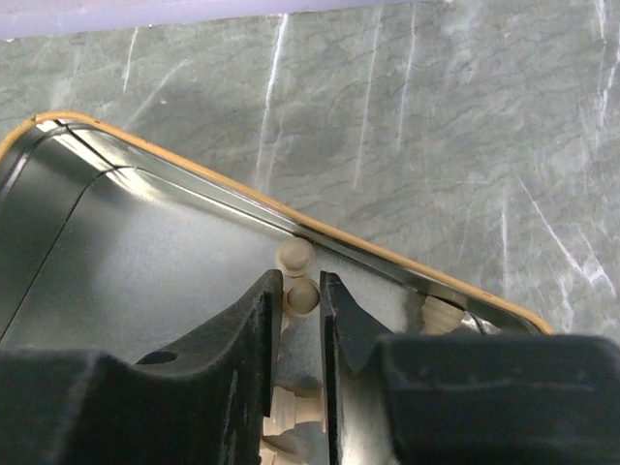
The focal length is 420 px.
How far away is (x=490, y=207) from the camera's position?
0.189 metres

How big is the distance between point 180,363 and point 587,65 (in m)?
0.232

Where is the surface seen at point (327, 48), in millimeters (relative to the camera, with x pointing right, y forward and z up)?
(8, 196, 86)

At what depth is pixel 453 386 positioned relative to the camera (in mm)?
32

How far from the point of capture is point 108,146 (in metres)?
0.144

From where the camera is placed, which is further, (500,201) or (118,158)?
(500,201)

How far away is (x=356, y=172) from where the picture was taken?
0.188 m

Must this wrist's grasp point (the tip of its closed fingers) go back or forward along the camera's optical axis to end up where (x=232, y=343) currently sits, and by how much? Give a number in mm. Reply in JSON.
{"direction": "back", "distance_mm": 63}

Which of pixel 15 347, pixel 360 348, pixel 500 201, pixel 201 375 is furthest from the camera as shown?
pixel 500 201

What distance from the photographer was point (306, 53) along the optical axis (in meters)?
0.195

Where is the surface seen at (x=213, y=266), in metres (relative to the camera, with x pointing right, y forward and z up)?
(-0.040, 0.174, -0.014)

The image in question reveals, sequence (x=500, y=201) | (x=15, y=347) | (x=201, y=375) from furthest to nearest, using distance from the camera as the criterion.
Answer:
(x=500, y=201)
(x=15, y=347)
(x=201, y=375)

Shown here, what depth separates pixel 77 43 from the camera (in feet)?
0.622

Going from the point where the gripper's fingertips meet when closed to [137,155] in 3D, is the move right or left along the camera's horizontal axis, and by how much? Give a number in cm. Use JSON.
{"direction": "left", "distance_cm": 5.6}

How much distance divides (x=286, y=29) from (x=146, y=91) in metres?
0.070

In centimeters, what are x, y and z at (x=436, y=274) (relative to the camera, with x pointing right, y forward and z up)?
(3.8, 12.5, -1.3)

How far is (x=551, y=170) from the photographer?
0.635ft

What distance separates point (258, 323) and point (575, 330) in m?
0.152

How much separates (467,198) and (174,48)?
0.150m

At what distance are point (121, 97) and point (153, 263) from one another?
76mm

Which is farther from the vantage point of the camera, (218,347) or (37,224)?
(37,224)

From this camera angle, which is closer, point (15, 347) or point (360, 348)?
point (360, 348)

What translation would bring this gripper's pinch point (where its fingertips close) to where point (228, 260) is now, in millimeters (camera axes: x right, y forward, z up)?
(-31, 26, 7)

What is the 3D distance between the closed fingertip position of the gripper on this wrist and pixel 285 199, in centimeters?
4.8

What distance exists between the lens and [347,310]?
0.348ft

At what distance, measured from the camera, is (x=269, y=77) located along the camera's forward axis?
192mm

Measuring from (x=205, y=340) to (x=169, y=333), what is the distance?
0.090 m
